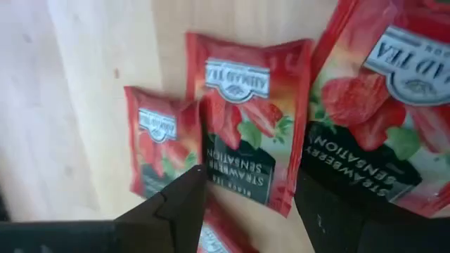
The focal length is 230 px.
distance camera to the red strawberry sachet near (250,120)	10 cm
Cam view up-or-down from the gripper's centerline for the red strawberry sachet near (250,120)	up
